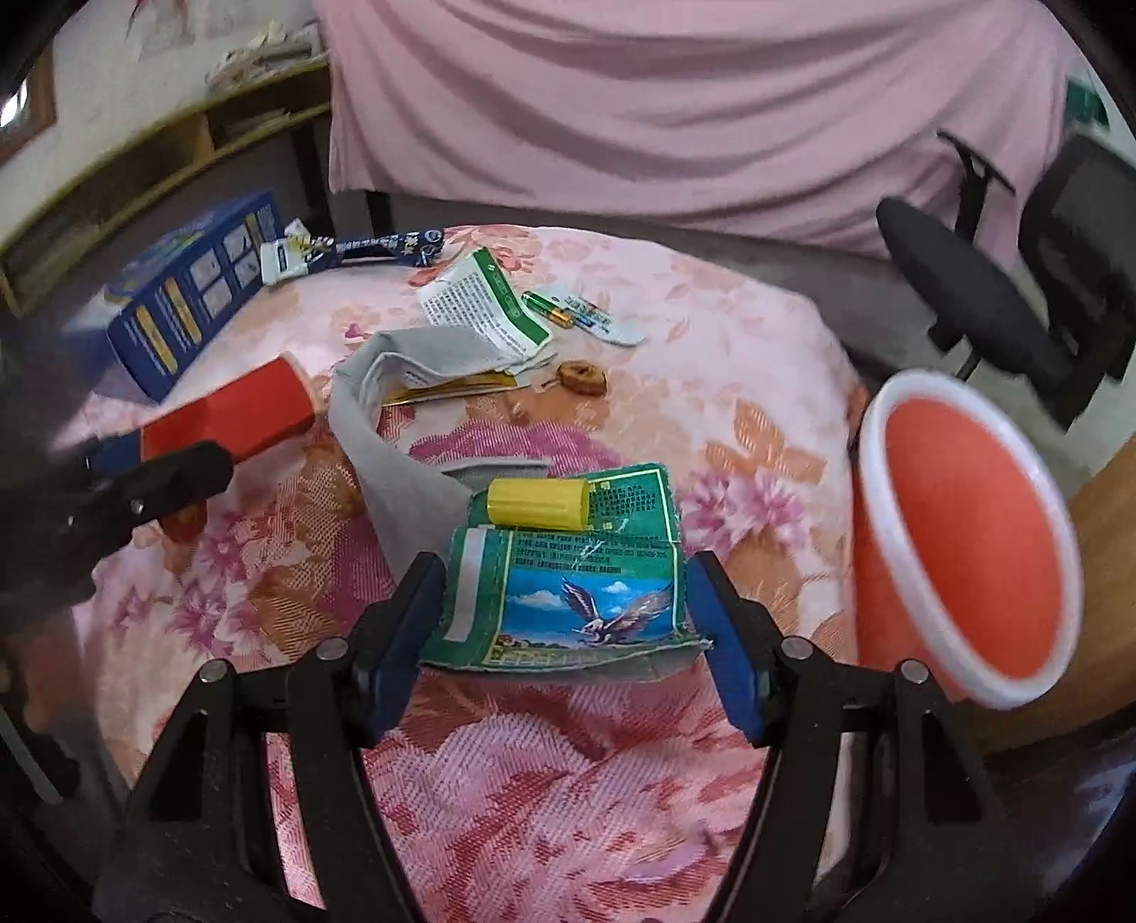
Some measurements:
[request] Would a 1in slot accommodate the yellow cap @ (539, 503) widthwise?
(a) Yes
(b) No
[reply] (a)
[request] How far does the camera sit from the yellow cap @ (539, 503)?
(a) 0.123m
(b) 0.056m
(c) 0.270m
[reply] (a)
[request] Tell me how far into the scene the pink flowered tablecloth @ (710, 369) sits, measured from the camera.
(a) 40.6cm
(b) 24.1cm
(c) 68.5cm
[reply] (b)
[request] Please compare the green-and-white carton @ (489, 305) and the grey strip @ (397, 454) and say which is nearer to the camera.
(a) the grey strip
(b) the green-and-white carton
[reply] (a)
